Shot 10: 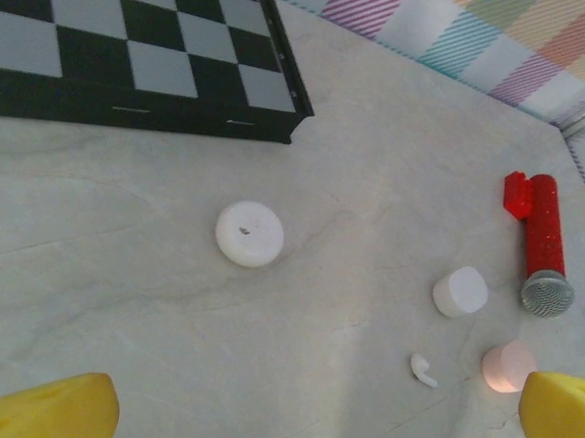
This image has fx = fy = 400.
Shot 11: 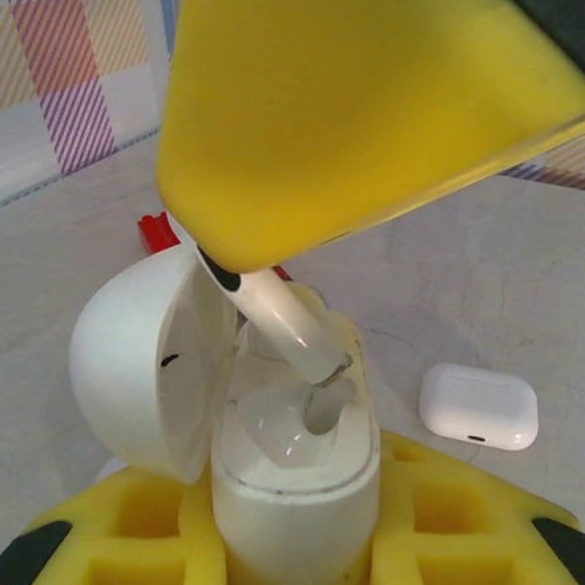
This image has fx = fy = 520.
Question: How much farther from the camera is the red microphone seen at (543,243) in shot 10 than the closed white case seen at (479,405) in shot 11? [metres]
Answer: 0.210

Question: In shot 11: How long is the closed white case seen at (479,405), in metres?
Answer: 0.059

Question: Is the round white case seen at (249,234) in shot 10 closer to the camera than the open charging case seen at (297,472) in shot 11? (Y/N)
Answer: N

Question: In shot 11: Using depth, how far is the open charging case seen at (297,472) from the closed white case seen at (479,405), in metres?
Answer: 0.236

